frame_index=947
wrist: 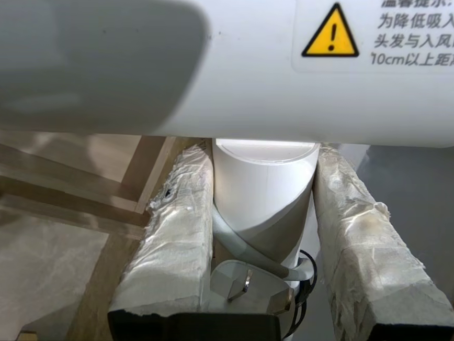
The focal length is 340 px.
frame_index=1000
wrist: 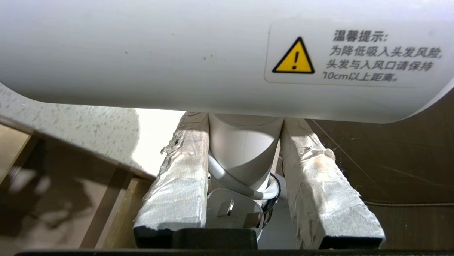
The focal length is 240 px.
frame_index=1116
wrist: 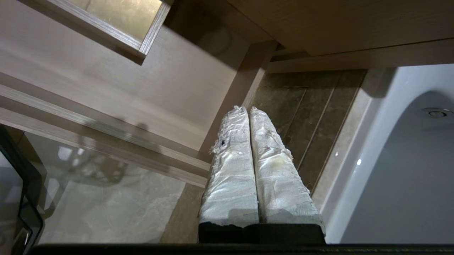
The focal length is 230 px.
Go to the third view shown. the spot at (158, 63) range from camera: 547 mm.
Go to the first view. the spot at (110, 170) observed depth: 639 mm.
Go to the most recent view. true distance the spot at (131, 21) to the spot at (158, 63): 104 mm.
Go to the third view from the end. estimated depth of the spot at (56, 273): 931 mm.
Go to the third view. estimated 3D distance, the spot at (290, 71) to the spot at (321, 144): 212 mm.
